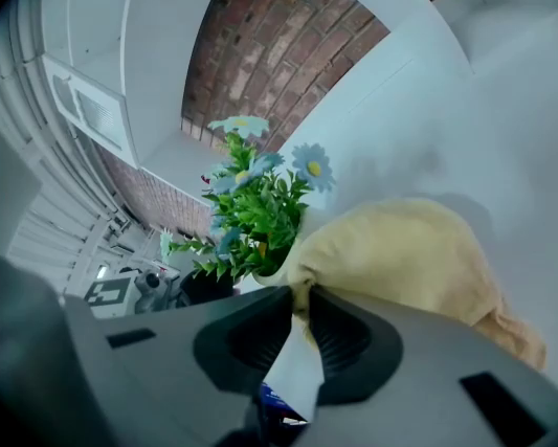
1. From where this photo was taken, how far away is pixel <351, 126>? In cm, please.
32.5 cm
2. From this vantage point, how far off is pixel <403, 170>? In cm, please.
17.8 cm
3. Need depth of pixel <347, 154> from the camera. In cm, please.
31.0 cm
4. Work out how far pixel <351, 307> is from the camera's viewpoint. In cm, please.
7.1 cm
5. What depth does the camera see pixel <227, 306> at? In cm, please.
7.6 cm
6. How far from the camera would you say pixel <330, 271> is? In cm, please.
10.8 cm
